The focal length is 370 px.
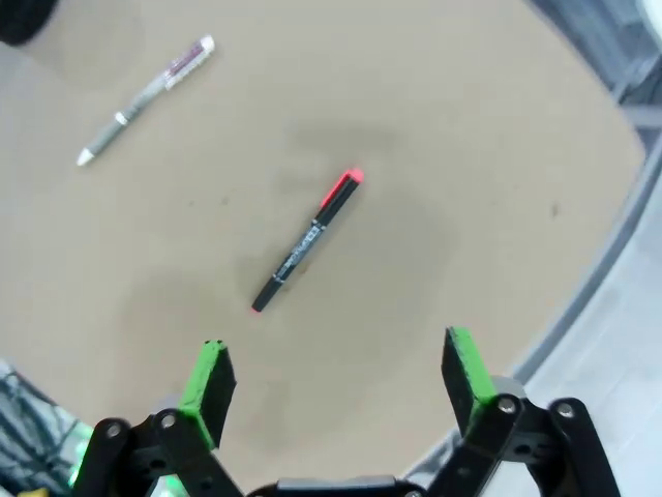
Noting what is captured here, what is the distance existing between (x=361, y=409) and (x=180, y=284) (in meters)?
0.196

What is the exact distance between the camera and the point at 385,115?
26.6 cm

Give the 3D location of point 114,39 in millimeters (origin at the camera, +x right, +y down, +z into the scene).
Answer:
(-174, -173, 229)

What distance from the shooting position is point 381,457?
0.349 meters

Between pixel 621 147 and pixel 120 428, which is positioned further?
pixel 621 147

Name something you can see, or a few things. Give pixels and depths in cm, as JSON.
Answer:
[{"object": "pink-capped marker", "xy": [308, 240], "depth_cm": 27.7}, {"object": "table", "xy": [467, 125], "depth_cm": 27.3}]

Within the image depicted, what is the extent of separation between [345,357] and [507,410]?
0.234 m

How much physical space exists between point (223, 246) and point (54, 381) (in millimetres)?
247

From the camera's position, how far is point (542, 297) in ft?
1.041

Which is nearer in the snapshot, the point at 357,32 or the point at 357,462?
the point at 357,32

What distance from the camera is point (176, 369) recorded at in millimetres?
303

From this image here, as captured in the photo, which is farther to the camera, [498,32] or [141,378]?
[141,378]

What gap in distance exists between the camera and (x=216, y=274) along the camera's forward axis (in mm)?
285

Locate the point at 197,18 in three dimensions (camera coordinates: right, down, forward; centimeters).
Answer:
(-10.3, -18.2, 23.4)

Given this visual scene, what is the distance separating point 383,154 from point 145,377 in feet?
0.927

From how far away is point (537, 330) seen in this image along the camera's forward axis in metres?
0.326

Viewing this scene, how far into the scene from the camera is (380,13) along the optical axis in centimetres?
24.6

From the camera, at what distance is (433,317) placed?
0.311m
